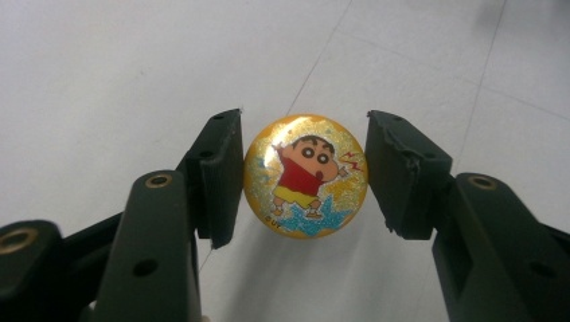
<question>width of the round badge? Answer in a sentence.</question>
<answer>The round badge is approximately 3.8 cm in width.</answer>
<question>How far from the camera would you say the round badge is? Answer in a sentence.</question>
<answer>In camera coordinates, the round badge has a depth of 9.0 cm.</answer>
